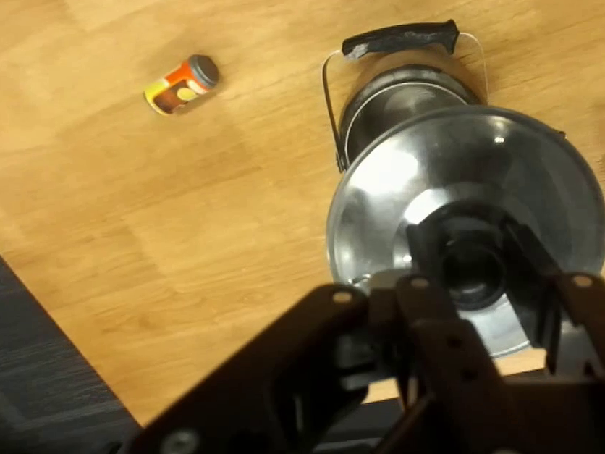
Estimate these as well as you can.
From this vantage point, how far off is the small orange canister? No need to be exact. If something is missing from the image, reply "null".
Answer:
41 cm
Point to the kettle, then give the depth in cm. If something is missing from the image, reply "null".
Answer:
(380, 110), 36 cm
